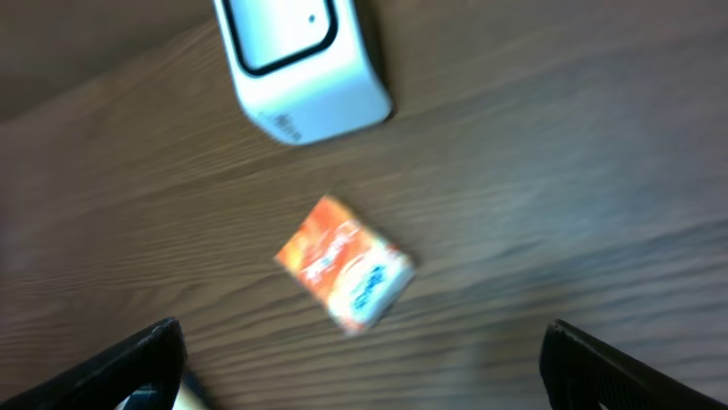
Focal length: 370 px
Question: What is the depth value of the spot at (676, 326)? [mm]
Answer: 172 mm

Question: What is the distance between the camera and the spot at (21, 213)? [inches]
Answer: 17.8 in

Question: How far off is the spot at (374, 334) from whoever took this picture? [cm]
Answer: 23.4 cm

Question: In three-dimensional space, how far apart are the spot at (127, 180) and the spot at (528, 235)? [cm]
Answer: 37.2 cm

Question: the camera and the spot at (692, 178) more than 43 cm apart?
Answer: nope

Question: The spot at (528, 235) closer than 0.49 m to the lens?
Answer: yep

